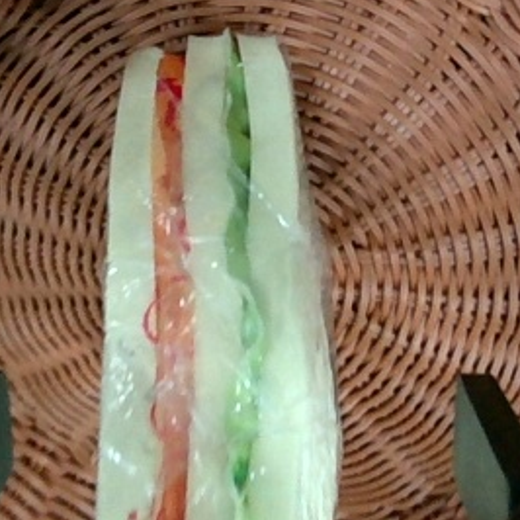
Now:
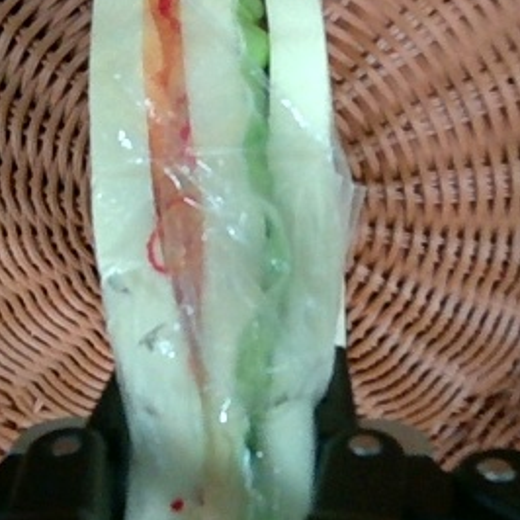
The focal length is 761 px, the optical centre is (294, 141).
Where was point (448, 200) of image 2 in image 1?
[447, 263]
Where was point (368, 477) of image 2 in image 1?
on the gripper
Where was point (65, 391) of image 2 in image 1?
hidden
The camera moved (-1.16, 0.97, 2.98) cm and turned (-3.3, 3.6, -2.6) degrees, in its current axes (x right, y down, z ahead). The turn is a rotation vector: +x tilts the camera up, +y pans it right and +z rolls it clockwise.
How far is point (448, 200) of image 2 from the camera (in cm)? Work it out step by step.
Same point in image 1: (447, 263)
Lens distortion: small
Without the rotation = (447, 263) rotated by (3.3, -3.6, 2.6) degrees = (392, 223)
Parallax in x = 392 - 448 = -56 px
Pixels from centre = 392 - 294 = 98 px
Depth = (focal length · move right - pixels from centre · move ahead) / parallax = (761 · (-1.16) - 98 · 2.98) / (-56) = (-882.76 - 292.04) / (-56) = -1174.8 / (-56) = 21.0 cm
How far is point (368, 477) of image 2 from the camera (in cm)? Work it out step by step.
Same point in image 1: it moves with the camera, so can't triangulate
Estimated depth ≈ 10.8 cm
